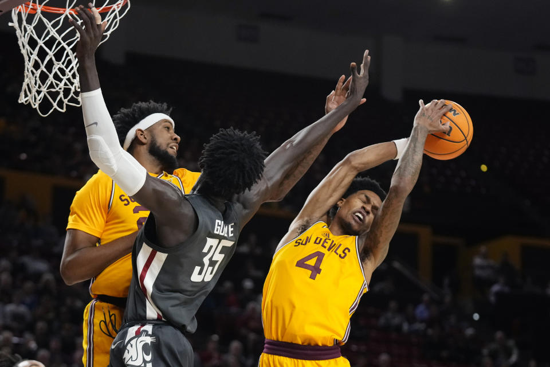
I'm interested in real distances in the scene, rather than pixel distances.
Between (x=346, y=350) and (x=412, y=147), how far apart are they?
13667 millimetres

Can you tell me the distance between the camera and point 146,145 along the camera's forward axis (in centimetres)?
700

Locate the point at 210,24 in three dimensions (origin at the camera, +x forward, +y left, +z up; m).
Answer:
(37.16, 1.64, 4.04)

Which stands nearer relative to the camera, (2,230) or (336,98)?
(336,98)

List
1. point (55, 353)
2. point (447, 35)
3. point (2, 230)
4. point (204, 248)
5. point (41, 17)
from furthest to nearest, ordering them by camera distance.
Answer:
point (447, 35) → point (2, 230) → point (55, 353) → point (41, 17) → point (204, 248)

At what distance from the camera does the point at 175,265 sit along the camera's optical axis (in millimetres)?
5634

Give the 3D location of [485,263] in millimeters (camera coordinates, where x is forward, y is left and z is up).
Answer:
(28131, -4048, -1537)

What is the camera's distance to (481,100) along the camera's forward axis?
3905 cm

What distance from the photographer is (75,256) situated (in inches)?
253

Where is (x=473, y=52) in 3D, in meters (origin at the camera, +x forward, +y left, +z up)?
(39.59, -5.37, 3.54)

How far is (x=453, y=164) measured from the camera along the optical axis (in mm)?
34359

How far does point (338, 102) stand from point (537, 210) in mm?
24988

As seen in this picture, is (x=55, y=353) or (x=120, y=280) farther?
(x=55, y=353)

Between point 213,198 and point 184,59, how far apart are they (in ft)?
101

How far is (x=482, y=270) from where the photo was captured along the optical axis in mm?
28056

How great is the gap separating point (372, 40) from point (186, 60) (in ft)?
17.6

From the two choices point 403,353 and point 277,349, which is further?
point 403,353

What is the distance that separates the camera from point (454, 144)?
7950mm

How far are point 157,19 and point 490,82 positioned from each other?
31.3 feet

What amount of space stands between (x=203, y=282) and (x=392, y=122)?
96.8 ft

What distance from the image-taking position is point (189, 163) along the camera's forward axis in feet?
81.0

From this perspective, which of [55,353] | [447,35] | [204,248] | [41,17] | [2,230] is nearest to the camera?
[204,248]

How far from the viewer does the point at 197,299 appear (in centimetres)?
590
